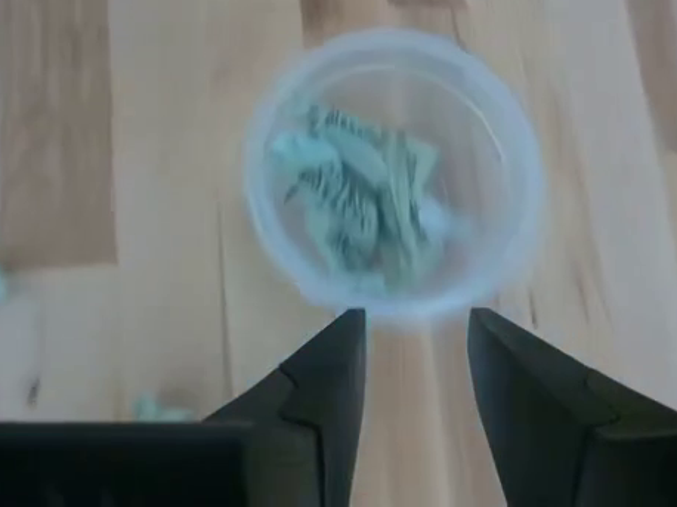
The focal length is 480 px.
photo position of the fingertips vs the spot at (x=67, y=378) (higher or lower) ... higher
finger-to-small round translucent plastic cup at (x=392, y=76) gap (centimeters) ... 11.9
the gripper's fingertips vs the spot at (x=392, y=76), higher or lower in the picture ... lower
